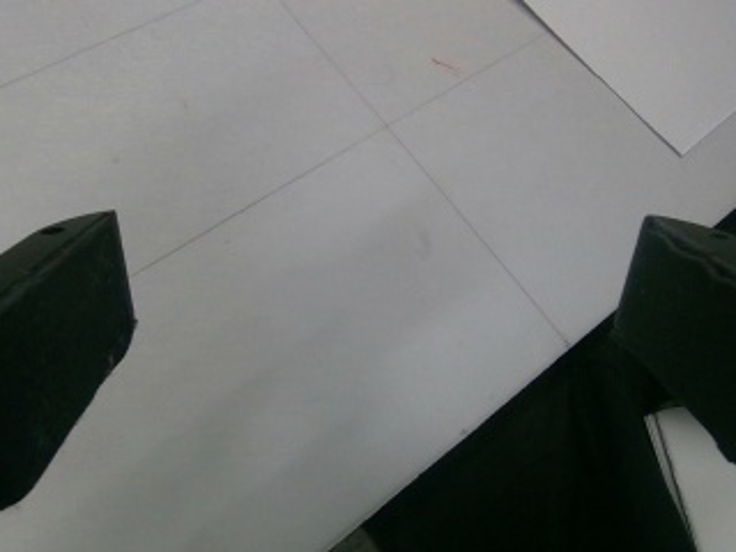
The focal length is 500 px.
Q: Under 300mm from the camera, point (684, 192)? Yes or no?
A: yes
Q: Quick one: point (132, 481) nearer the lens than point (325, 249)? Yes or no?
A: yes
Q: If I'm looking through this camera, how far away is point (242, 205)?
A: about 177mm
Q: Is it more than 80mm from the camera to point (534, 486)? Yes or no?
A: yes
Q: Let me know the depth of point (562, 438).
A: about 169mm
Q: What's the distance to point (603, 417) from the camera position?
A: about 172mm
